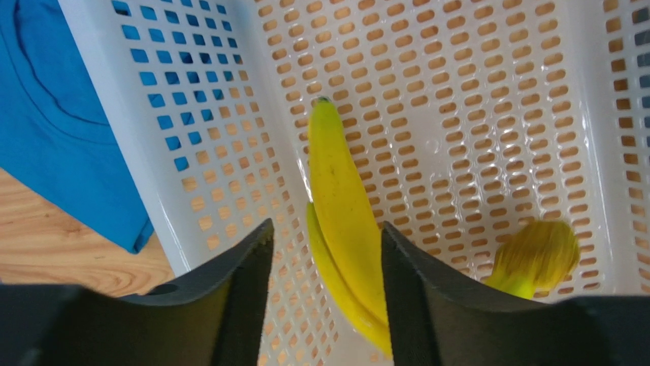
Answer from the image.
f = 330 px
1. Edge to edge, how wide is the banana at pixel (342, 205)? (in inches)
1.2in.
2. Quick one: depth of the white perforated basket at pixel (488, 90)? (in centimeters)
20.0cm.
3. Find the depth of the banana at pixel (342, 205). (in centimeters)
18.2cm.
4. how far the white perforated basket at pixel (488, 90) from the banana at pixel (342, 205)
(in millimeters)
115mm.
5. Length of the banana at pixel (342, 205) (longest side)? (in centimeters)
12.3cm.
